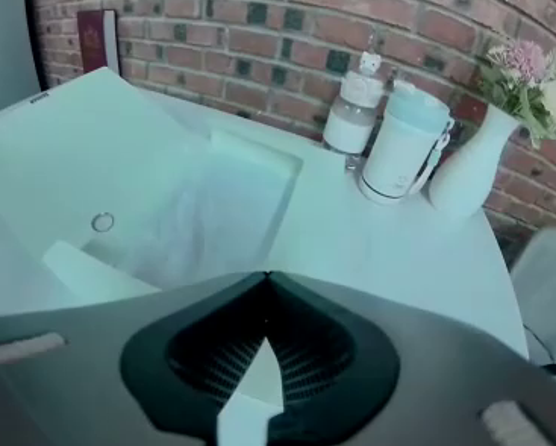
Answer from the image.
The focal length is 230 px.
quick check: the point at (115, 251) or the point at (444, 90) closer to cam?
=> the point at (115, 251)
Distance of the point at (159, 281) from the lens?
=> around 229 mm
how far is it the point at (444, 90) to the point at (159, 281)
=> around 532 mm
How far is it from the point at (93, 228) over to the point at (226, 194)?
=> around 180 mm
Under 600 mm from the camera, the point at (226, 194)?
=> yes
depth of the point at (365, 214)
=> around 344 mm
